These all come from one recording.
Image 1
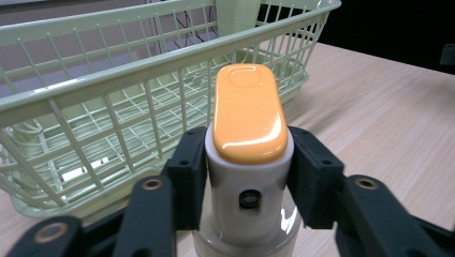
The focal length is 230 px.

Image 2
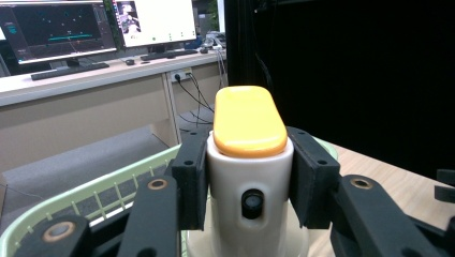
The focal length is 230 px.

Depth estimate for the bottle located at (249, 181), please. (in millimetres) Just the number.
81
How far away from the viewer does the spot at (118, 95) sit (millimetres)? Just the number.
1554
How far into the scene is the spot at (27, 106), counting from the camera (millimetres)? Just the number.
1280
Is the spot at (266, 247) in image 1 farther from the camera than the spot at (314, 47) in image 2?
nope
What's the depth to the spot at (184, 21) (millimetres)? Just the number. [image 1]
1720
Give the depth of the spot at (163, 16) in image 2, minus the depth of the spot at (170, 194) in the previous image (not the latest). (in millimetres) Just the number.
1839
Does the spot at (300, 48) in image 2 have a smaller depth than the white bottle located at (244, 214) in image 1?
nope
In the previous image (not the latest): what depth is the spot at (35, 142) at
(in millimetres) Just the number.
288
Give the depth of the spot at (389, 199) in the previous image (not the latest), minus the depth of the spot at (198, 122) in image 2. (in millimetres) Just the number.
-2127
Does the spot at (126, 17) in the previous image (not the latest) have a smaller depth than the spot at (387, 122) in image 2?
yep
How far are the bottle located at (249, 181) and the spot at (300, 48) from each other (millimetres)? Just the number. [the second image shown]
1399
